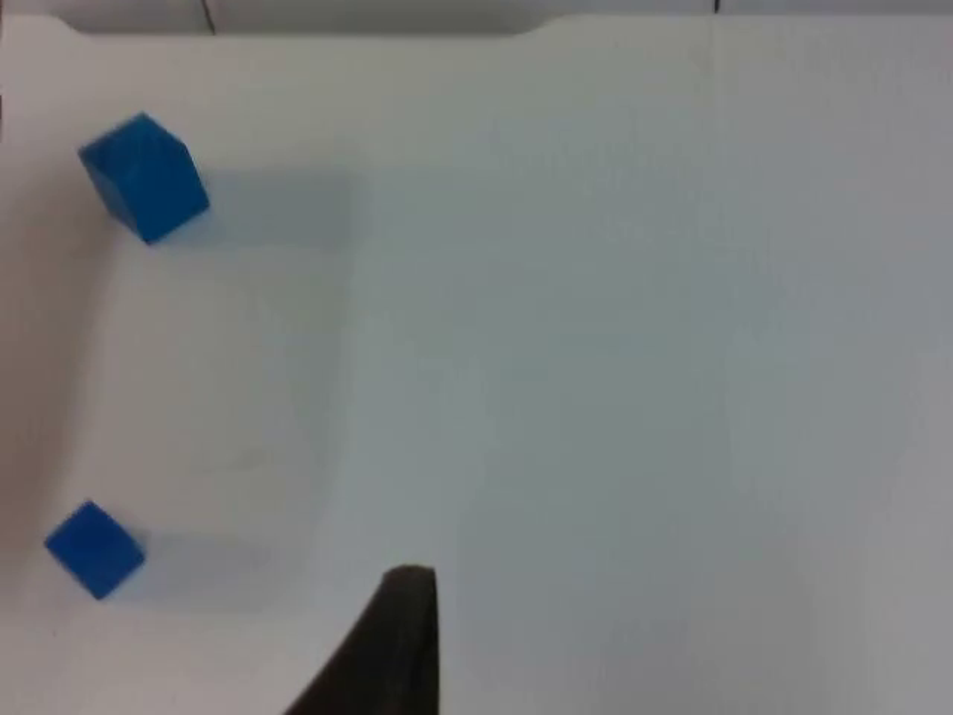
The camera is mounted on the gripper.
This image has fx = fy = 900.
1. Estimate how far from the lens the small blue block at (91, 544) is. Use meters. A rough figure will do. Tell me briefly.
Looks like 0.42 m.
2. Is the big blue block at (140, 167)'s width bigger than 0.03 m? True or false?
true
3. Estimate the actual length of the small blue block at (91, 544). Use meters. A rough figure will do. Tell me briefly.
0.04 m or so.
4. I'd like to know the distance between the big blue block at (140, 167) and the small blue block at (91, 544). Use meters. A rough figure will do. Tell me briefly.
Roughly 0.24 m.
